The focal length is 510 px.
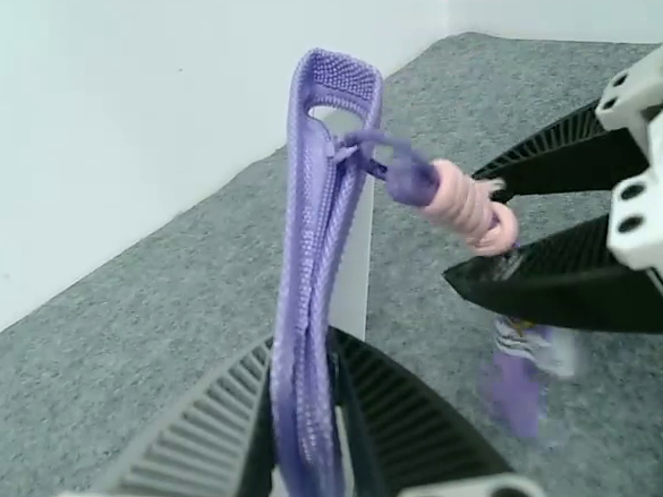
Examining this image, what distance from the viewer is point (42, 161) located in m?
0.455

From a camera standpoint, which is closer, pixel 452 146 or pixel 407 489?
pixel 407 489

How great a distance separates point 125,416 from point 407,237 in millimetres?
245

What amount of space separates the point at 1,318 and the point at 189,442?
0.466 metres

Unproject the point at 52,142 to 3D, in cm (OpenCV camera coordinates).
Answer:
(-24.5, -9.4, 45.6)

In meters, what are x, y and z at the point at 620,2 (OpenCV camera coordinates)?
(0.356, -0.303, 0.632)

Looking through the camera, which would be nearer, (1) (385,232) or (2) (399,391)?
(2) (399,391)

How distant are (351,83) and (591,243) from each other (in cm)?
8.0

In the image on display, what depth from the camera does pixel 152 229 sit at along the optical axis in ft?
1.784

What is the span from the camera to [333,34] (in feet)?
2.108

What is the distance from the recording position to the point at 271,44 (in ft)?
1.916

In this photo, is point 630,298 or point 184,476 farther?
point 630,298

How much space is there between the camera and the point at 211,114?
55.5 cm

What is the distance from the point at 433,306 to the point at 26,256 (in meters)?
0.366

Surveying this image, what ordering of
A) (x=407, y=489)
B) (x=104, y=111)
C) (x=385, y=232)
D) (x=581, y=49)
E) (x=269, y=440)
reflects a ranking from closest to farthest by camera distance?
(x=407, y=489)
(x=269, y=440)
(x=385, y=232)
(x=104, y=111)
(x=581, y=49)

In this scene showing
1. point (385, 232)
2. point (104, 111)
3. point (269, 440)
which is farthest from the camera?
point (104, 111)

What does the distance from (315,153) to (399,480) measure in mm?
81

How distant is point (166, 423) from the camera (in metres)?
0.091

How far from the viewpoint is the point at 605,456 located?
245mm

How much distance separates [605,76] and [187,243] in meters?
0.465

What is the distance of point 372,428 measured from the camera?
91 mm

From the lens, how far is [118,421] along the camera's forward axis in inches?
13.44

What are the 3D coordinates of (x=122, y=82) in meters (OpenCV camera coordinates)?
(-0.194, -0.155, 0.484)
